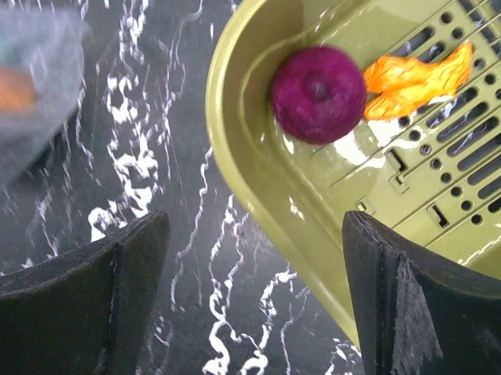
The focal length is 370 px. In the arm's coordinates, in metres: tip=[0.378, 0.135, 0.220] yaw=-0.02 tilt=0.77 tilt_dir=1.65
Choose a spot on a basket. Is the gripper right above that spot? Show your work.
Basket: pixel (494, 175)
Spot straight below the gripper: (264, 200)
Offset right in the image ≈ 0.190 m
Offset up in the image ≈ -0.004 m
Image right, in the arm's axes = (cos(yaw), sin(yaw)) = (cos(-0.02), sin(-0.02)) = (1.000, -0.020)
Image up, in the arm's axes = (-sin(yaw), cos(yaw)) = (0.020, 1.000)
Move = offset right × image right + offset up × image up = 0.190 × (1.000, -0.020) + (-0.004) × (0.020, 1.000) = (0.190, -0.008) m
New position = tip + move = (0.378, 0.135) + (0.190, -0.008) = (0.568, 0.127) m
Distance to move = √(0.190² + (-0.008)²) = 0.190 m
Lined up (within 0.02 m)? 0.190 ≥ 0.02, so no
